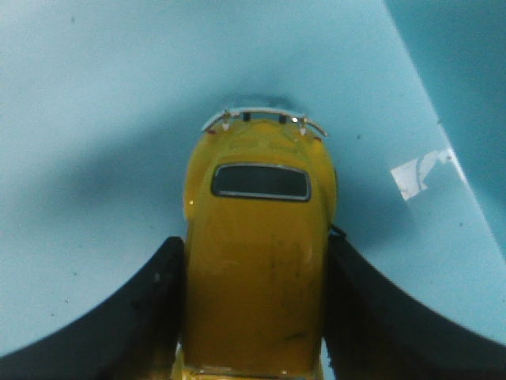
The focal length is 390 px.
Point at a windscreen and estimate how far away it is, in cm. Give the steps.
Position in the image: (264, 181)
Edge pixels: (214, 178), (309, 184)
Span in the image = √((309 - 214)² + (184 - 178)²) = 95 px
True span ≈ 2.6 cm
Distance from the camera = focal length · true span / span in the image = 390 · 2.6 / 95 = 10.7 cm
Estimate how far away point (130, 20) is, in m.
0.141
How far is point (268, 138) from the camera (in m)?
0.121
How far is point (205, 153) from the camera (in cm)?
12.6
